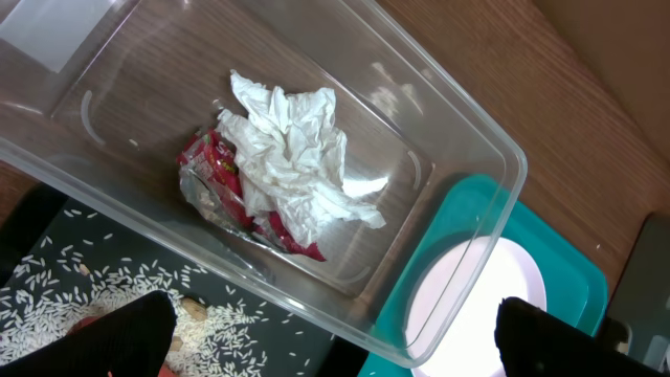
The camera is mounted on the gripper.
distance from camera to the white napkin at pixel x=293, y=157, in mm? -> roughly 265 mm
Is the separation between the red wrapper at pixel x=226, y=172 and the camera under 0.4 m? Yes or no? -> yes
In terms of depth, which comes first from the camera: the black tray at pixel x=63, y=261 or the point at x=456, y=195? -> the black tray at pixel x=63, y=261
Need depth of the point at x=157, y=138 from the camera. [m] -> roughly 0.261 m
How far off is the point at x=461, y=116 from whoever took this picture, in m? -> roughly 0.260 m
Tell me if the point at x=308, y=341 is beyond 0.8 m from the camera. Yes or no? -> no
